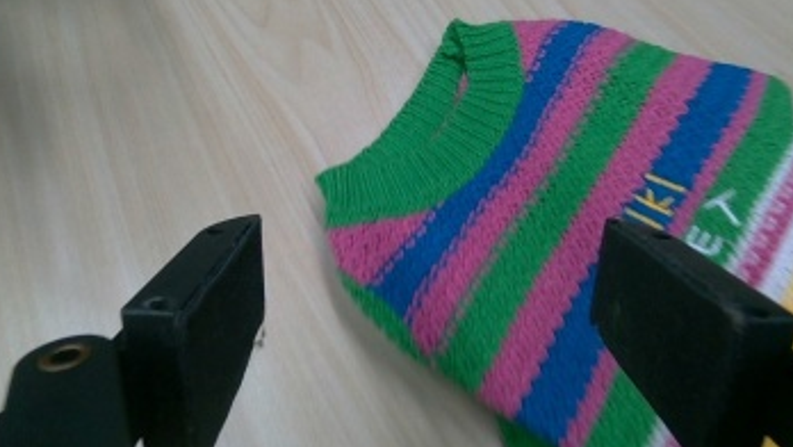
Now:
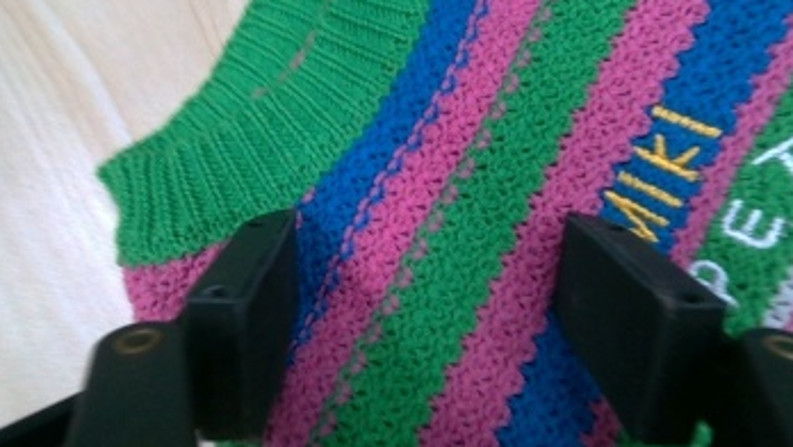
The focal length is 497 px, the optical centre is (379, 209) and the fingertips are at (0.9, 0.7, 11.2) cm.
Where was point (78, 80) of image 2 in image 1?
[302, 143]
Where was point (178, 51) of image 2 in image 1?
[361, 128]
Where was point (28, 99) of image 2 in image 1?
[273, 151]
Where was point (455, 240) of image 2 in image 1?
[523, 238]
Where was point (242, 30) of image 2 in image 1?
[403, 115]
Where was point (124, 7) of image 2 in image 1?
[330, 104]
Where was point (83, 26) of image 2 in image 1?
[306, 113]
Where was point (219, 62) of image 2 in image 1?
[387, 134]
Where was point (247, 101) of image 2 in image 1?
[405, 152]
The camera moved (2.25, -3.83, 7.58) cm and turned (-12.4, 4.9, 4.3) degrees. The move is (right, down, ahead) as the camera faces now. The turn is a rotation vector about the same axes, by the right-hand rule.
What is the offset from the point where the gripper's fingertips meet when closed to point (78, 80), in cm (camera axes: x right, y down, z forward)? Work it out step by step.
In image 1: (302, 143)
Lens distortion: small
With the camera's turn undone = (302, 143) rotated by (12.4, -4.9, -4.3) degrees = (243, 34)
Shift in x = 243 − 78 = 165 px
Pixels from centre = 243 − 379 = -136 px
Depth = (focal length × move right − pixels from centre × move ahead) ÷ shift = (497 × 2.25 − (-136) × 7.58) ÷ 165 = (1118.25 − (-1030.88)) ÷ 165 = 2149.13 ÷ 165 = 13.0 cm
Right of the camera = (x − centre x) × depth ÷ focal length = (78 − 379) × 13.0 ÷ 497 = -7.9 cm
Down from the camera = (y − centre y) × depth ÷ focal length = (80 − 209) × 13.0 ÷ 497 = -3.4 cm
Offset = (right, down, depth) − fingertips = (-7.9, -3.4, 13.0) − (0.9, 0.7, 11.2) = (-8.8, -4.1, 1.8) cm
Between the fingers? no
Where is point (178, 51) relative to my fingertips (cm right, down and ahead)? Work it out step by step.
In image 1: (361, 128)
Lens distortion: small
With the camera's turn undone = (361, 128) rotated by (12.4, -4.9, -4.3) degrees = (305, 14)
Shift in x = 305 − 178 = 127 px
Pixels from centre = 305 − 379 = -74 px
Depth = (focal length × move right − pixels from centre × move ahead) ÷ shift = (497 × 2.25 − (-74) × 7.58) ÷ 127 = (1118.25 − (-560.92)) ÷ 127 = 1679.17 ÷ 127 = 13.2 cm
Right of the camera = (x − centre x) × depth ÷ focal length = (178 − 379) × 13.2 ÷ 497 = -5.3 cm
Down from the camera = (y − centre y) × depth ÷ focal length = (51 − 209) × 13.2 ÷ 497 = -4.2 cm
Offset = (right, down, depth) − fingertips = (-5.3, -4.2, 13.2) − (0.9, 0.7, 11.2) = (-6.2, -4.9, 2.0) cm
Between the fingers? no
